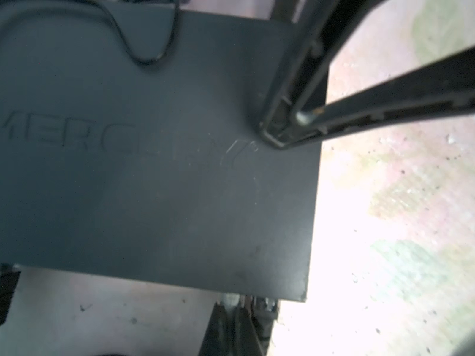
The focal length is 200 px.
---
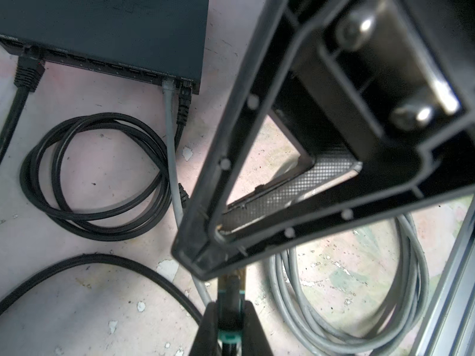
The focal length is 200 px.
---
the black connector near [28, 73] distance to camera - 15.3 centimetres
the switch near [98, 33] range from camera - 16.5 centimetres
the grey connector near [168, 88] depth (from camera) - 18.2 centimetres
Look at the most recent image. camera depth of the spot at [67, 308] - 14.1 centimetres
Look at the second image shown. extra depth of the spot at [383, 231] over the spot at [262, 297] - 5.3 centimetres
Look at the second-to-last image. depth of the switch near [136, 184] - 8.3 centimetres
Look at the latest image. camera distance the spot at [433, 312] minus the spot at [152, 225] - 6.8 centimetres
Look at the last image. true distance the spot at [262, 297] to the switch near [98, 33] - 25.6 centimetres
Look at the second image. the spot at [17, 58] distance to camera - 15.3 centimetres
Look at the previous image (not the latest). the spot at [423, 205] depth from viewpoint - 11.0 centimetres
